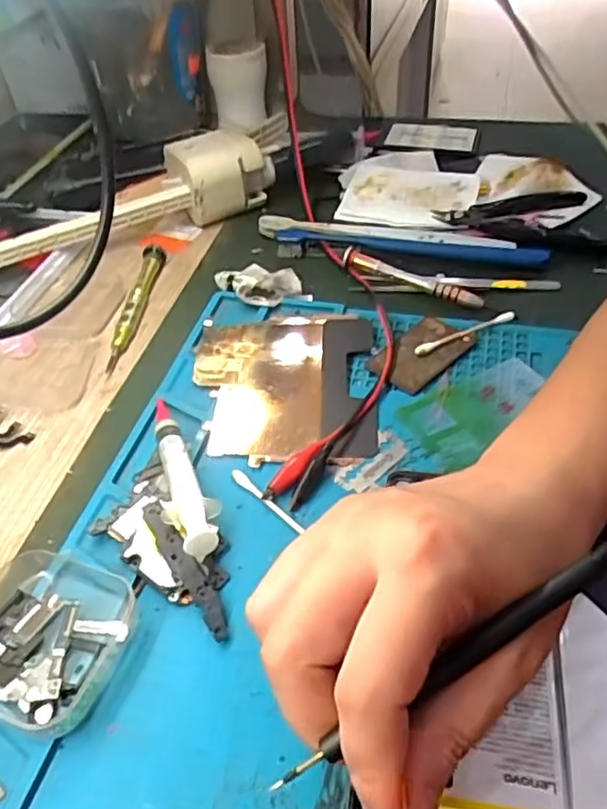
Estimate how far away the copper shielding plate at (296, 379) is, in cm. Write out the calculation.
Opposite edges: (195, 350), (371, 350)
Actual size across the line of sight ~ 9.8 cm
Size in pixels = 371 - 195 = 176 px
Focal length ~ 650 px
Depth = focal length * actual size / size in pixels = 650 * 9.8 / 176 = 36.2 cm
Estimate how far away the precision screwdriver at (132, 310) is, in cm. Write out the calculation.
Opposite edges: (159, 244), (109, 375)
Actual size across the line of sight ~ 9.3 cm
Size in pixels = sqrt((159 - 109)**2 + (375 - 244)**2) = 140 px
Depth = focal length * actual size / size in pixels = 650 * 9.3 / 140 = 43.2 cm
